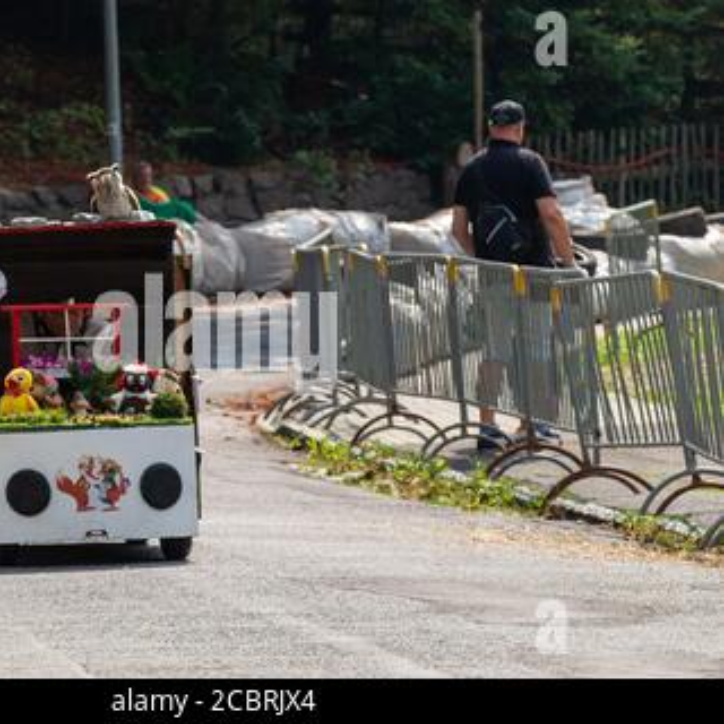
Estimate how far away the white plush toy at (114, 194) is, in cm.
1593.0
